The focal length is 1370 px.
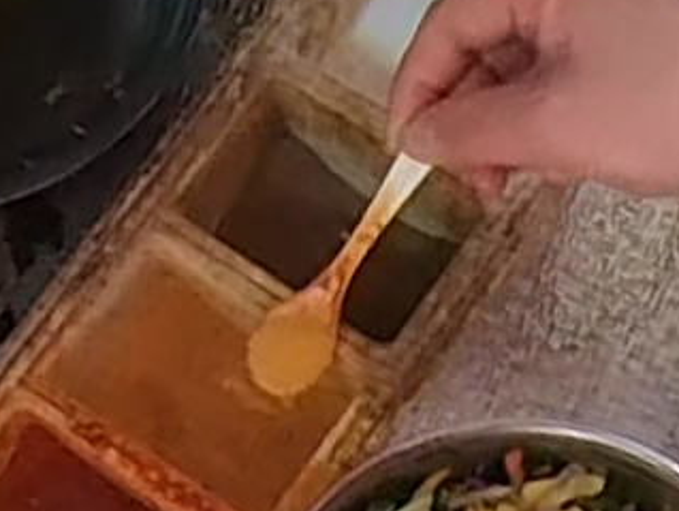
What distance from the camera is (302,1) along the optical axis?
0.49 metres

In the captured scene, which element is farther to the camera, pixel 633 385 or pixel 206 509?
pixel 633 385

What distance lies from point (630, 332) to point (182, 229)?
178 millimetres

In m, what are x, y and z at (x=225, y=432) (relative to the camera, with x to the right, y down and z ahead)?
(-0.041, 0.064, 0.489)

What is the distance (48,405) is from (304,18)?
0.16 metres

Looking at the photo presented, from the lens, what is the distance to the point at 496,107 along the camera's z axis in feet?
1.28

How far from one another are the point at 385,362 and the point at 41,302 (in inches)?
4.52

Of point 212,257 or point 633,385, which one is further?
point 633,385

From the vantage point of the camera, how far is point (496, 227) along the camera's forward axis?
0.46 metres

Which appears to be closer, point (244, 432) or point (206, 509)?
point (206, 509)

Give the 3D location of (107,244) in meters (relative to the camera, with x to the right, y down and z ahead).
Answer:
(-0.077, -0.003, 0.459)

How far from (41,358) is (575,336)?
0.20 meters

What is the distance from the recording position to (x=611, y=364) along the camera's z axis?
0.52 meters

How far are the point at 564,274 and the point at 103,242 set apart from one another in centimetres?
18.0

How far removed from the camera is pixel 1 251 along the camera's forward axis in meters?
0.54

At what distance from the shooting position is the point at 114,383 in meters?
0.48

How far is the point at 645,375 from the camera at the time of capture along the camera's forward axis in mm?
514

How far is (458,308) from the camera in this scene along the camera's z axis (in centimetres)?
45.1

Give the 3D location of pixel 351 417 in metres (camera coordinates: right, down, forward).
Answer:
(0.004, 0.052, 0.437)

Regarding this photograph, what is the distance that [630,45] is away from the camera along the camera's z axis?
36.2cm

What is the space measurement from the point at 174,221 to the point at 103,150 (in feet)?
0.33
